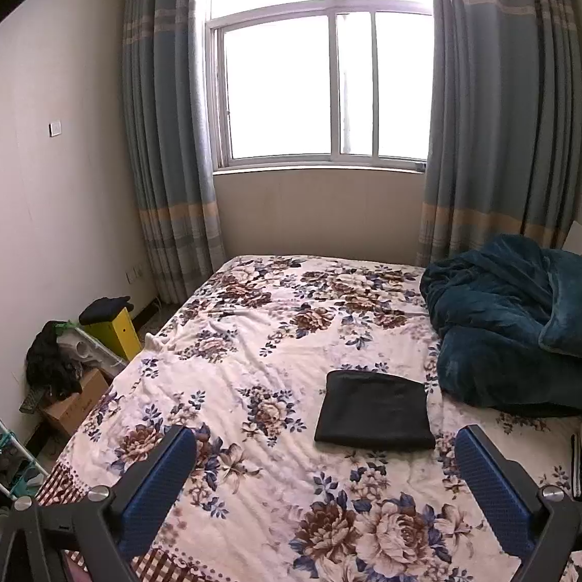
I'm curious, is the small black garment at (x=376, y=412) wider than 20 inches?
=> no
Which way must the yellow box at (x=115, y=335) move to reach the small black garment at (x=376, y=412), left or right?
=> right
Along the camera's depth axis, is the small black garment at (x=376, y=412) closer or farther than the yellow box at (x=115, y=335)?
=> closer
